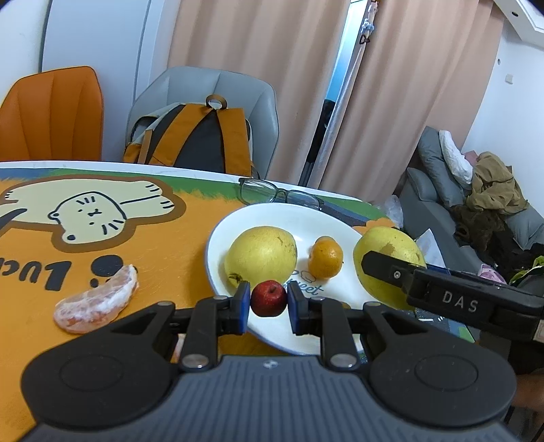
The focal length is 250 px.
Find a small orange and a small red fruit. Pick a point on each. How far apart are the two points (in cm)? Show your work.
Small orange: at (325, 257), depth ≈ 26.1 cm
Small red fruit: at (269, 298), depth ≈ 12.6 cm
Gap across the image ≈ 5.9 cm
Depth gap = 26.1 − 12.6 = 13.5 cm
Straight-line distance = √(gap across the image² + depth gap²) = √(5.9² + 13.5²) = 14.7 cm
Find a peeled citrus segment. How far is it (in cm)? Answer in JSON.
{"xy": [99, 299], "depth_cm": 16.8}
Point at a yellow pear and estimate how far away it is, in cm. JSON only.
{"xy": [261, 253], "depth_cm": 21.0}
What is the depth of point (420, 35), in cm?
110.3
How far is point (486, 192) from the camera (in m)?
1.34
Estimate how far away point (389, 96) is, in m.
1.38
